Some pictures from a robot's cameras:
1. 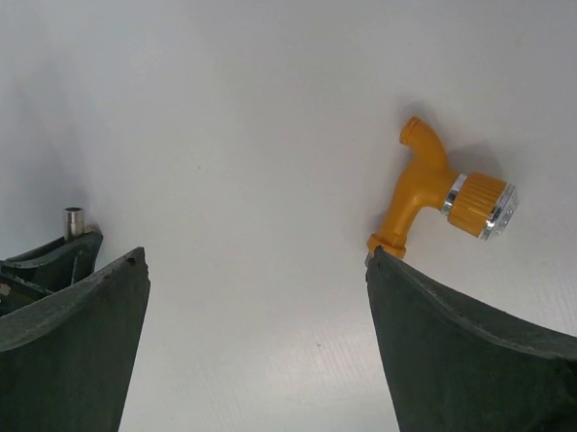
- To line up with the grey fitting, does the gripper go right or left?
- left
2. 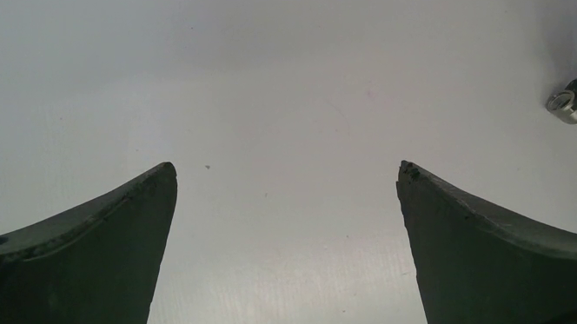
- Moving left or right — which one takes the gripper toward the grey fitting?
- right
